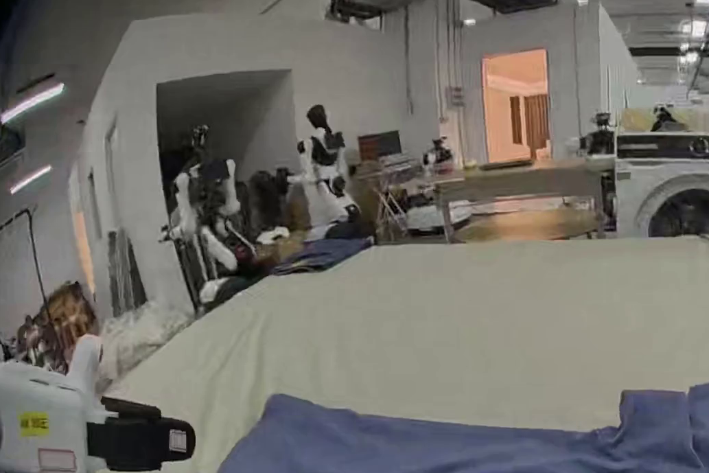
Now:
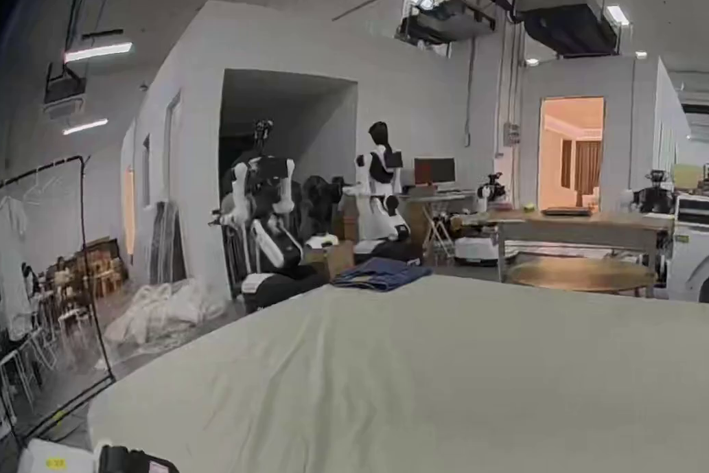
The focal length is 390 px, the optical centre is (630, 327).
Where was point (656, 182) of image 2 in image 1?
[602, 125]
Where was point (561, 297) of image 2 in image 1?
[504, 249]
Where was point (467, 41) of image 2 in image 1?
[399, 11]
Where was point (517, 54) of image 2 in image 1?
[453, 16]
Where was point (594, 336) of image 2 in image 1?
[528, 283]
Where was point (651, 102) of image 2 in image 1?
[596, 49]
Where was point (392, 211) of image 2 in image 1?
[340, 192]
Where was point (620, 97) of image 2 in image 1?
[562, 46]
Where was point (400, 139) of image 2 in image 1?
[340, 119]
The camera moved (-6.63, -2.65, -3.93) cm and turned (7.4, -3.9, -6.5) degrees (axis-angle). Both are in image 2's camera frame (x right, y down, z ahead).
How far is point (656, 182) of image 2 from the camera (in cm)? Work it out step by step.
Match in image 1: (602, 125)
Lens distortion: too large to triangulate
Depth by eye ≈ 278.4 cm
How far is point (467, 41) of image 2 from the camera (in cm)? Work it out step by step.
Match in image 1: (399, 11)
Lens distortion: too large to triangulate
Depth by eye ≈ 497.3 cm
